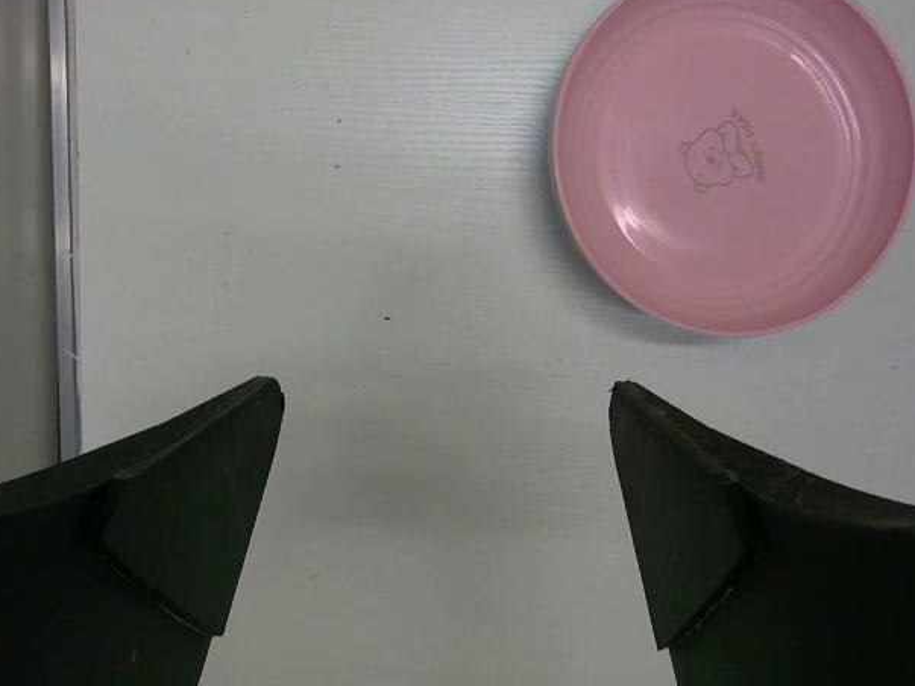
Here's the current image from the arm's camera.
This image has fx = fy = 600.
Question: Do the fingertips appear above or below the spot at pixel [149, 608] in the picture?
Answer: above

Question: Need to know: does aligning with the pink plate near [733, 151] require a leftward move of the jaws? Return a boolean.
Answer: false

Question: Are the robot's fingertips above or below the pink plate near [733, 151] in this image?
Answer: below

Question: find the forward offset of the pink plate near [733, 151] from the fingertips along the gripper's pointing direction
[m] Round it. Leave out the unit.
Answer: 0.21

